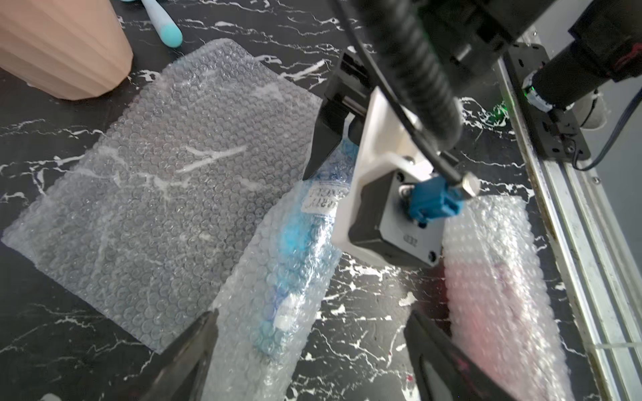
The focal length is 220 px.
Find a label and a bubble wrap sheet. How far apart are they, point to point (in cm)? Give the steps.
Label: at (324, 194), depth: about 17.8 cm
Bubble wrap sheet: at (505, 327), depth: about 17.6 cm
Offset across the image: about 17.3 cm
Depth offset = 17.8 - 17.6 = 0.2 cm
Distance = sqrt(offset across the image^2 + depth offset^2) = sqrt(17.3^2 + 0.2^2) = 17.3 cm
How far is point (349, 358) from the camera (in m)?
0.209
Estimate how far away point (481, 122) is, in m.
0.319
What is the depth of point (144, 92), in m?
0.277
